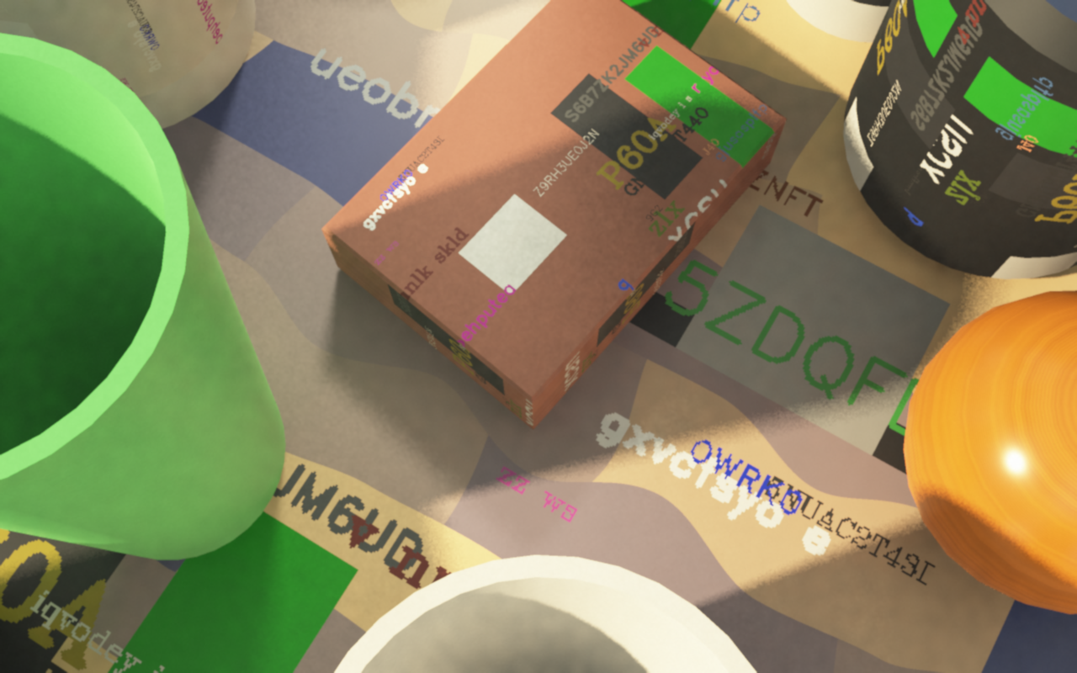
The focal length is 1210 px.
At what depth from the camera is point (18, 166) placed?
194mm

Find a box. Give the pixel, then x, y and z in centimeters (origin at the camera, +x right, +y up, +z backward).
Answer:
[554, 197], at (0.3, 3.0, -25.8)

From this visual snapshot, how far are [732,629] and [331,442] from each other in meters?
0.094

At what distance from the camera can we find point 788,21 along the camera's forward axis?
29.7 centimetres

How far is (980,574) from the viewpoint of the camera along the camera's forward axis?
0.746 feet

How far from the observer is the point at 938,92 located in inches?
8.92

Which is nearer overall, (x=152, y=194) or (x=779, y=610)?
(x=152, y=194)

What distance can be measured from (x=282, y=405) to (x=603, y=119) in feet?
0.309

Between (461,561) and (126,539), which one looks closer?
(126,539)

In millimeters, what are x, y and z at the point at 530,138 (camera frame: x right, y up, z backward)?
(-2, 43, -262)

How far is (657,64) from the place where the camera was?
0.879 ft

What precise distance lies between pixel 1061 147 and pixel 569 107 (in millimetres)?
101

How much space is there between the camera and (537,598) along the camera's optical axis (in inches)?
6.99

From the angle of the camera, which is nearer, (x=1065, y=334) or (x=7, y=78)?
(x=7, y=78)

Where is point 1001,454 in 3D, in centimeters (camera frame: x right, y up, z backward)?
(8.1, -2.1, -21.2)

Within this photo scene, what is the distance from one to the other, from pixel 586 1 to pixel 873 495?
12.6 centimetres

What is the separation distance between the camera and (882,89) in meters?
0.249

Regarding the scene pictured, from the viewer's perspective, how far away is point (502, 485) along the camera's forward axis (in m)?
0.260
